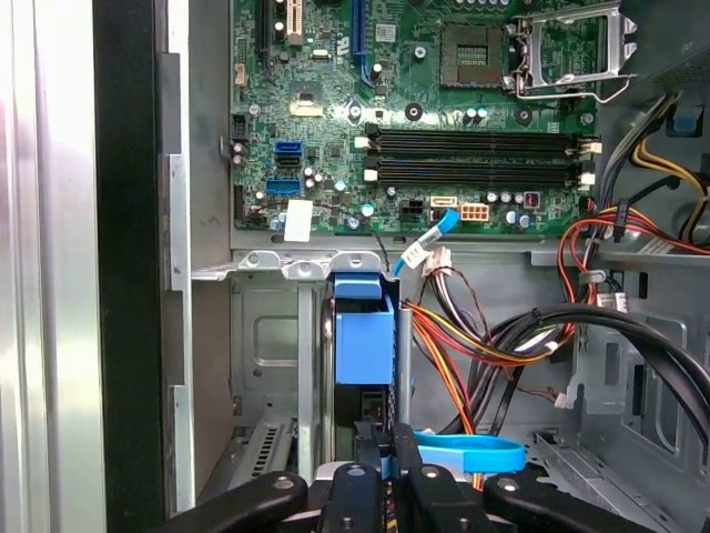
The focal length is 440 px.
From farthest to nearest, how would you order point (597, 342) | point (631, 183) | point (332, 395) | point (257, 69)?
point (631, 183) > point (257, 69) > point (597, 342) > point (332, 395)

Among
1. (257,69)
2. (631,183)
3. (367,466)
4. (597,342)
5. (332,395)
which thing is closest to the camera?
(367,466)

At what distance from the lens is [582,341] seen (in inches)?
10.36

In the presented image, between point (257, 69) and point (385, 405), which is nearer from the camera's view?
point (385, 405)

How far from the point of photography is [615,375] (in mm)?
265

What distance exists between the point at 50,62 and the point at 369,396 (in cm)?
31.7

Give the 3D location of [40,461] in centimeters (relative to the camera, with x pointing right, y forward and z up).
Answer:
(-23.0, 31.7, -13.8)

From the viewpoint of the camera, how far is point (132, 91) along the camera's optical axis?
13.4 cm

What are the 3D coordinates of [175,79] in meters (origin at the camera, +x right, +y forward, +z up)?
(-0.058, 0.140, 0.062)

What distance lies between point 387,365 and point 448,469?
0.155 feet

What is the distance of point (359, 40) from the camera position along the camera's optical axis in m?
0.282

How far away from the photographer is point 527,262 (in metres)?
0.312

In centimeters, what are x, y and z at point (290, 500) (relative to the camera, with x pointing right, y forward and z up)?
(-1.5, 9.9, -5.2)

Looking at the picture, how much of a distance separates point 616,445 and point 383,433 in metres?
0.206

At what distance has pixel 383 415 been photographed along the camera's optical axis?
0.543ft

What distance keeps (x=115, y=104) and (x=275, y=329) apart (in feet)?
0.659

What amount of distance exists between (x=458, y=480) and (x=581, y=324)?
190 millimetres

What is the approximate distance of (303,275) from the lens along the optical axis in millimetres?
154

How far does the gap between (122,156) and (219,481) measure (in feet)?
0.590

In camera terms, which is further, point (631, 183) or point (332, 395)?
point (631, 183)

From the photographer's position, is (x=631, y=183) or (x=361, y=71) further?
(x=631, y=183)

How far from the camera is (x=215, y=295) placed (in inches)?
10.60

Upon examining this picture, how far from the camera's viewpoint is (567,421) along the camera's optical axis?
1.059 ft
